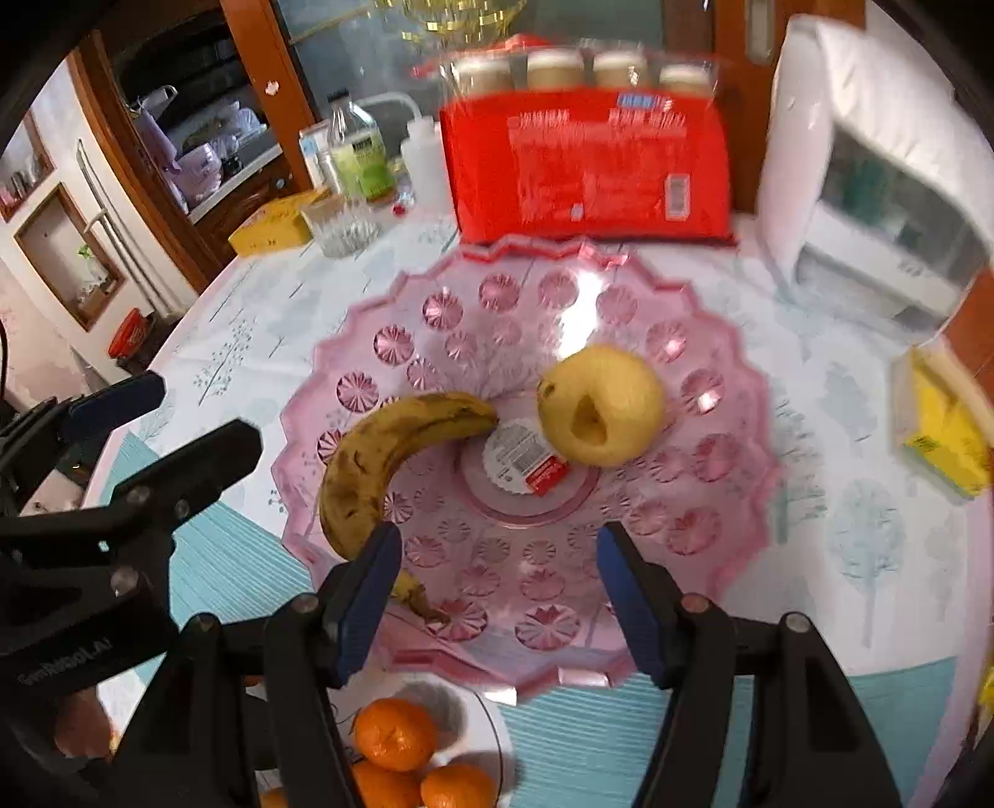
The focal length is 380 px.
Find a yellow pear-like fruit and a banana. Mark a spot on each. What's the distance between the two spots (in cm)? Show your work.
Yellow pear-like fruit: pixel (606, 413), depth ~ 19.0 cm
Banana: pixel (386, 453), depth ~ 20.1 cm
Gap in the image plane ~ 11.9 cm
Depth gap = 20.1 - 19.0 = 1.1 cm
Total distance = sqrt(gap in the image plane**2 + depth gap**2) = sqrt(11.9**2 + 1.1**2) = 12.0 cm
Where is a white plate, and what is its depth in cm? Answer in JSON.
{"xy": [490, 739], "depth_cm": 16.1}
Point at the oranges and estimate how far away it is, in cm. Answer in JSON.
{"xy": [394, 733], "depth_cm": 14.0}
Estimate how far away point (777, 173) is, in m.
0.23
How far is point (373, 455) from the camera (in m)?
0.20
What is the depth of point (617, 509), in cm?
20.9
